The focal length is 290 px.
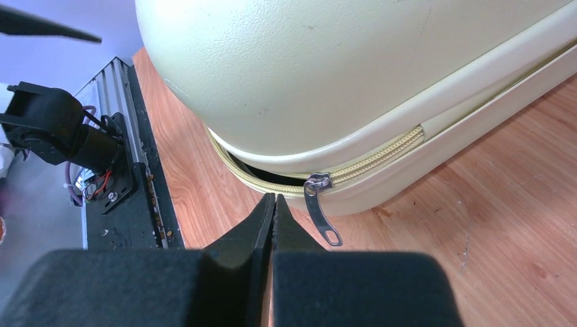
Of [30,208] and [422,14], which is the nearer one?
[422,14]

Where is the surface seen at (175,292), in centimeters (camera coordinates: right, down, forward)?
(-1.2, 1.4, 3.1)

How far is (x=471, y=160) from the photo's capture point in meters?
0.241

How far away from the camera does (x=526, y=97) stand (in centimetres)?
18.6

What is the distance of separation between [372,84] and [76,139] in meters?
0.433

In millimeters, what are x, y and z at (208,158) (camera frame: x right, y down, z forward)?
(-102, -4, 389)

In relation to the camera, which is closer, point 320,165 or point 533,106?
point 320,165

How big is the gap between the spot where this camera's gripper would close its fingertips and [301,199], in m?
0.025

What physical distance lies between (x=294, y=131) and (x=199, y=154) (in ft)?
0.966

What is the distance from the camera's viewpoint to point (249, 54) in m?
0.109

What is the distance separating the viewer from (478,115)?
6.38 inches

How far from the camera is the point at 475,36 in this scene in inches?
4.78

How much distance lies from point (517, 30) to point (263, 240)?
0.142m

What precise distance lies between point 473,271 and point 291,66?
0.203 meters

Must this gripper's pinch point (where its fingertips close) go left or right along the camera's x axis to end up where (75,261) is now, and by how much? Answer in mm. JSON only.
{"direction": "left", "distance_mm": 18}

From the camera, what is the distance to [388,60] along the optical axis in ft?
0.376

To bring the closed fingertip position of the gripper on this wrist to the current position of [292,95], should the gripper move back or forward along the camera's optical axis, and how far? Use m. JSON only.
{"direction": "back", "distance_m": 0.031}

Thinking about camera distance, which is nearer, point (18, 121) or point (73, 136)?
point (18, 121)

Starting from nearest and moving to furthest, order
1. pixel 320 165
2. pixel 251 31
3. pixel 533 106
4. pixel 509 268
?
1. pixel 251 31
2. pixel 320 165
3. pixel 509 268
4. pixel 533 106

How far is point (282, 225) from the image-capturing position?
9.8cm

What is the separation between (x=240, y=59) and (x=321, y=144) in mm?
55

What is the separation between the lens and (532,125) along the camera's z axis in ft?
0.757

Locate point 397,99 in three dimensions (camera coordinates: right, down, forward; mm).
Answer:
(50, -28, 131)

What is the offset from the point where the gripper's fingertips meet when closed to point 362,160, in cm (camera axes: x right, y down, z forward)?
(4.6, -2.0, 0.3)

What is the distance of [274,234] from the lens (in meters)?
0.092

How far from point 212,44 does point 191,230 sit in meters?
0.285

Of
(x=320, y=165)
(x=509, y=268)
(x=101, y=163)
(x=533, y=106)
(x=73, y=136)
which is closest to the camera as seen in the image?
(x=320, y=165)
